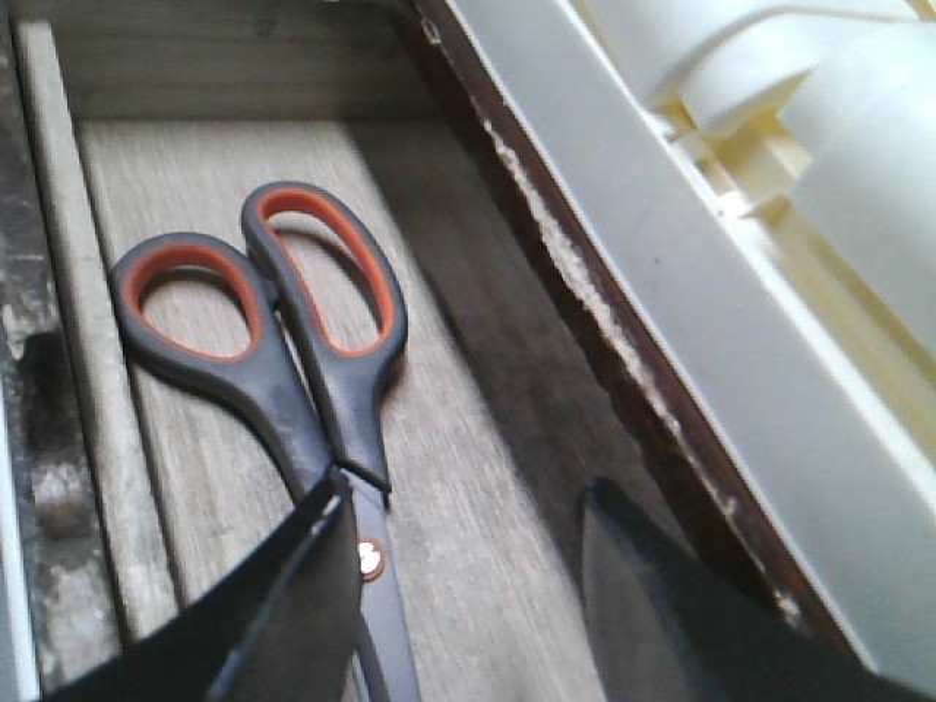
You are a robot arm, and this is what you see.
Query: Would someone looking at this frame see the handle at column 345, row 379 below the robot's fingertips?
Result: no
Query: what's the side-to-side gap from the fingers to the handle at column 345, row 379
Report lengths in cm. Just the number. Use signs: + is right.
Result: -3.6
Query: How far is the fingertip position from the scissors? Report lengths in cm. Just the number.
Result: 10.2
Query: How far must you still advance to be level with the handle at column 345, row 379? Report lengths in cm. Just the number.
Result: 9.0
